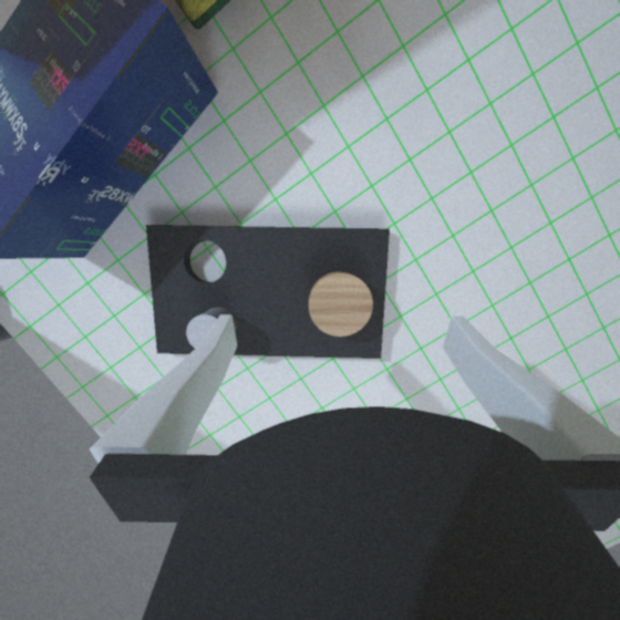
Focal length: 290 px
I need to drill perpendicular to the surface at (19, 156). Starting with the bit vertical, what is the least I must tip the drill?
Roughly 28°.
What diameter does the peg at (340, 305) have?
Roughly 41 mm.
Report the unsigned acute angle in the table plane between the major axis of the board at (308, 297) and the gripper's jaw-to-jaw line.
Roughly 1°.
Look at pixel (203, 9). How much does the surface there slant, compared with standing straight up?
Roughly 4°.
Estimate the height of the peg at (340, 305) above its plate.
Roughly 17 mm.
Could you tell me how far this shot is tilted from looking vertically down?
Roughly 11°.
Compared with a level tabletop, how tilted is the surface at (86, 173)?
Roughly 90°.
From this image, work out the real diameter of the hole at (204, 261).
Roughly 29 mm.
